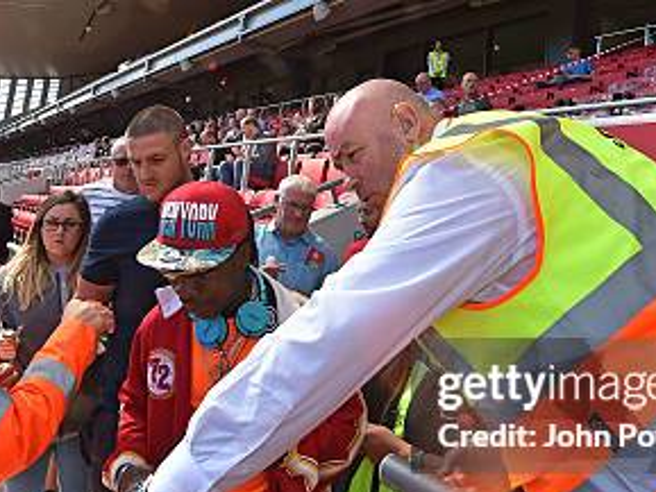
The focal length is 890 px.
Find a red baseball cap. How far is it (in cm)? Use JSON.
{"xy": [198, 227], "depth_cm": 179.8}
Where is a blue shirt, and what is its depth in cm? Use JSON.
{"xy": [125, 280], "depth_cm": 247.2}
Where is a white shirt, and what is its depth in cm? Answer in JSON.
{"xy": [357, 325], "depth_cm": 107.3}
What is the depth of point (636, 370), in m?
1.091
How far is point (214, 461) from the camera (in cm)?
110.4
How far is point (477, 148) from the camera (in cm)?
113.2
